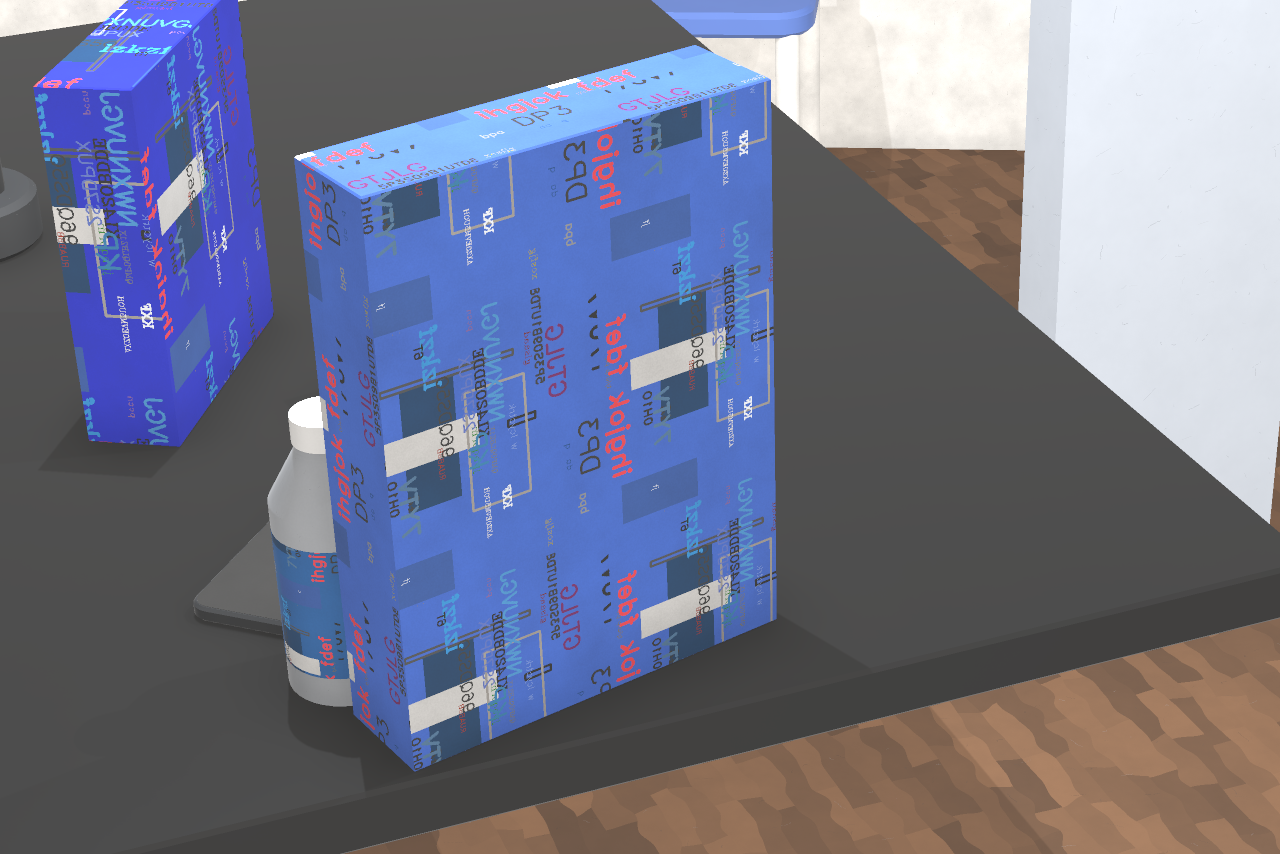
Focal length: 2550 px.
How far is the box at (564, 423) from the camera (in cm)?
117.2
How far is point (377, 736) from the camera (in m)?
1.141
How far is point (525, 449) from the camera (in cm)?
108.4
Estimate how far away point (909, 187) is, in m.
3.578
